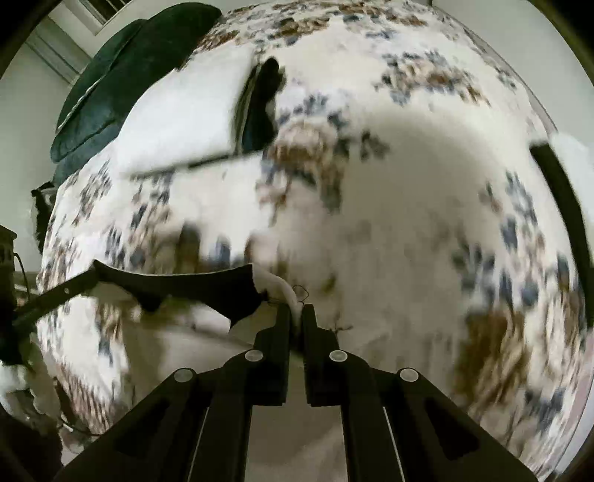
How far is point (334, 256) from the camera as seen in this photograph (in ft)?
0.82

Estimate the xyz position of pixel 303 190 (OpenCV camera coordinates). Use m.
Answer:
(0.009, -0.075, 0.279)

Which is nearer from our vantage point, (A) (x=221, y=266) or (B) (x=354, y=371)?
(B) (x=354, y=371)

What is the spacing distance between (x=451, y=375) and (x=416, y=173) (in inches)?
9.73

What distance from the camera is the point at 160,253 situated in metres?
0.30

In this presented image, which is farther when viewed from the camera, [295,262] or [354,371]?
[295,262]

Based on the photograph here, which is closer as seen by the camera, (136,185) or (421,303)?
(421,303)

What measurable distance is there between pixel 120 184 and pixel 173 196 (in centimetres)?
19.5

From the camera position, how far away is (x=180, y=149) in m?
0.28

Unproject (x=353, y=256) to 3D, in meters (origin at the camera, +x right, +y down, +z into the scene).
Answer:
(0.064, 0.007, 0.246)

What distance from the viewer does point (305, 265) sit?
0.841ft

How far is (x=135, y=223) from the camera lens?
0.33m

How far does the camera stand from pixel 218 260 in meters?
0.28

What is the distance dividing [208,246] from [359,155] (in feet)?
0.76

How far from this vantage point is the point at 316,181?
0.908 ft

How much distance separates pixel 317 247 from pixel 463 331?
0.20m

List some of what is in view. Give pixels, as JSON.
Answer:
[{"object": "dark green cushion", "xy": [111, 85]}, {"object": "black band", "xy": [178, 284]}]

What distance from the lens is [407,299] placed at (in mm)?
221
